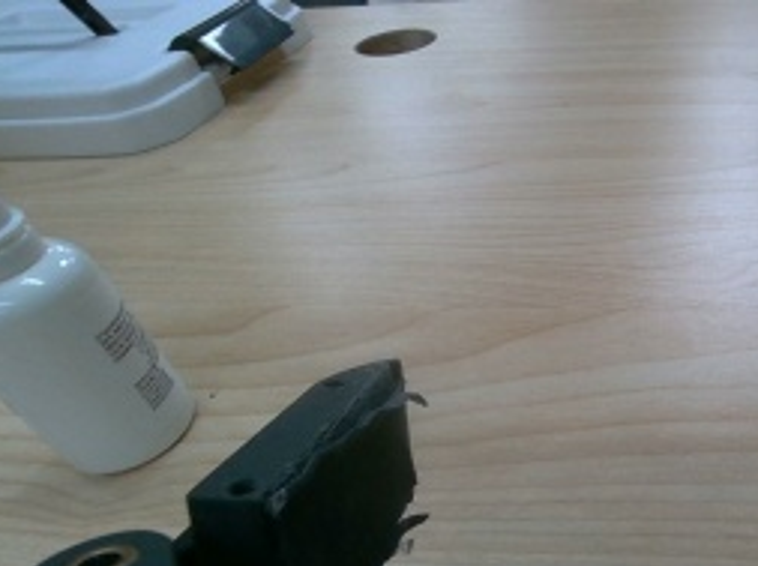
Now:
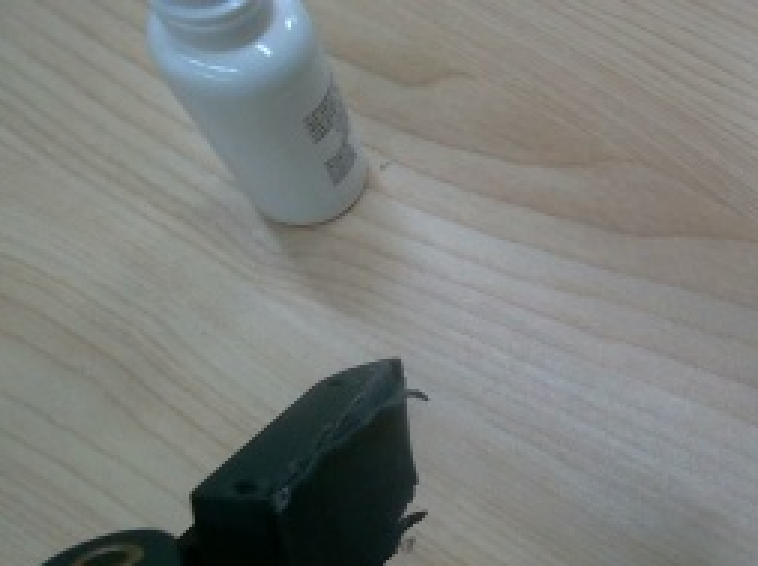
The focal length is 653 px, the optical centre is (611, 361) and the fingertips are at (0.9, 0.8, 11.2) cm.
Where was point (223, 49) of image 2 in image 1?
out of view
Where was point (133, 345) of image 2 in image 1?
out of view
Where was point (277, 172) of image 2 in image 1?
[83, 405]
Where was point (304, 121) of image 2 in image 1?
[96, 339]
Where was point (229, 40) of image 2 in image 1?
out of view
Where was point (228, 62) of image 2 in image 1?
out of view
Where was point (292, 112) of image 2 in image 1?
[79, 330]
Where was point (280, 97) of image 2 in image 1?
[61, 314]
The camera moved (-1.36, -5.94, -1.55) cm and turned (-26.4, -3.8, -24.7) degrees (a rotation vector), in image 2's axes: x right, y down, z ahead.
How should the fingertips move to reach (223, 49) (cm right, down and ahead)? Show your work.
Same point in image 1: out of view, so can't triangulate
Depth by eye ≈ 11.9 cm
Right of the camera ≈ -7.2 cm
Down from the camera ≈ -5.8 cm
From the fingertips = (right, down, depth) - fingertips = (-7.2, -5.8, 11.9) - (0.9, 0.8, 11.2) = (-8.1, -6.6, 0.7) cm
Is that point where the fingertips would close? no
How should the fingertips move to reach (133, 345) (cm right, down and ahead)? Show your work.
Same point in image 1: out of view, so can't triangulate
Depth by eye ≈ 15.2 cm
Right of the camera ≈ -11.3 cm
Down from the camera ≈ -0.4 cm
From the fingertips = (right, down, depth) - fingertips = (-11.3, -0.4, 15.2) - (0.9, 0.8, 11.2) = (-12.2, -1.2, 4.0) cm
Is that point where the fingertips would close? no
